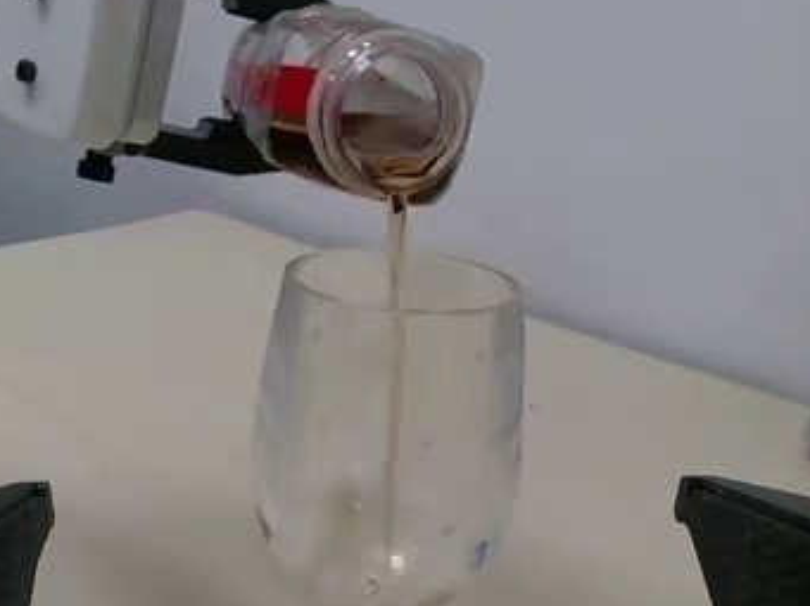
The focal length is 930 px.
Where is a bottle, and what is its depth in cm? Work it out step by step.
Location: (350, 101)
Edge pixels: (321, 180), (375, 18)
Size in the image = sqrt((375 - 321)^2 + (180 - 18)^2) = 171 px
Real size ≈ 4.0 cm
Distance = focal length * real size / size in the image = 930 * 4.0 / 171 = 21.8 cm
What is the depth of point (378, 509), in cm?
22.3
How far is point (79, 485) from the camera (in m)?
0.45
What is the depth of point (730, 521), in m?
0.09
